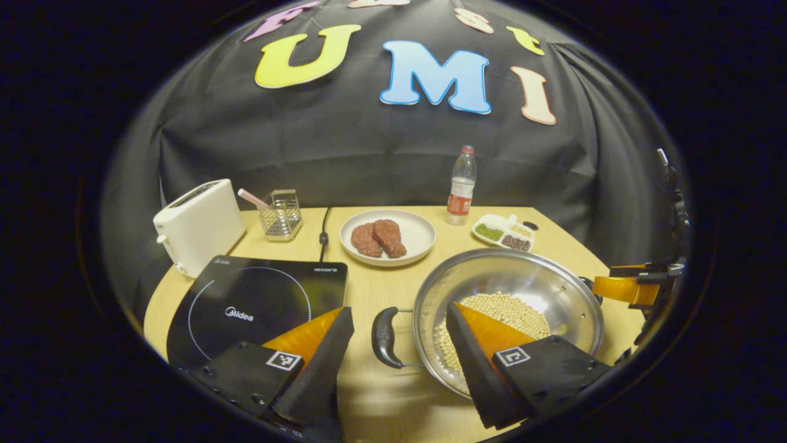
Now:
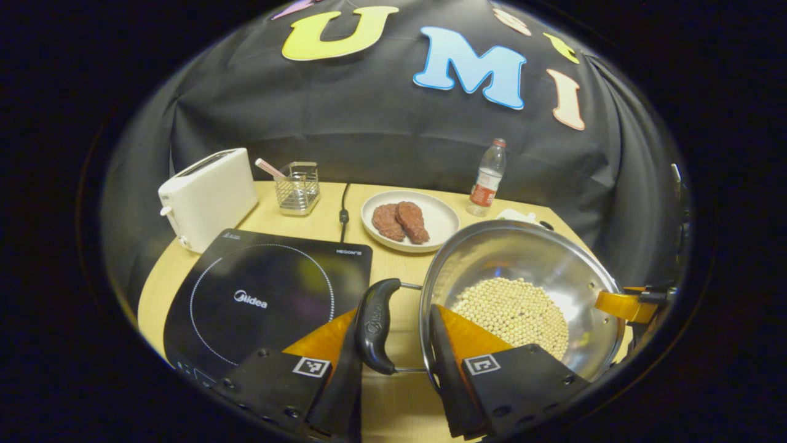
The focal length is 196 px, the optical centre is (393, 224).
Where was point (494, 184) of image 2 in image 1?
[467, 192]
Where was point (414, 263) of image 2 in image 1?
[391, 277]
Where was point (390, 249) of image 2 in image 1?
[369, 265]
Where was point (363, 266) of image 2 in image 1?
[338, 282]
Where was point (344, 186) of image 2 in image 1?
[325, 210]
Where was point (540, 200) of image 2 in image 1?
[520, 201]
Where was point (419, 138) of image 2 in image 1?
[390, 155]
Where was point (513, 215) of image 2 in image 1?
[493, 220]
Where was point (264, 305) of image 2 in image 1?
[251, 318]
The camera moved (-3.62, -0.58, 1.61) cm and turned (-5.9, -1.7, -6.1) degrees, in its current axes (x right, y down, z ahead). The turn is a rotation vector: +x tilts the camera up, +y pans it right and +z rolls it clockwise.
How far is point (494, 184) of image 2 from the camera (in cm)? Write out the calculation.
In image 1: (467, 192)
Lens distortion: too large to triangulate
Estimated depth: about 42.4 cm
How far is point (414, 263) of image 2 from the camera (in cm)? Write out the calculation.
In image 1: (391, 277)
Lens distortion: too large to triangulate
Estimated depth: about 33.1 cm
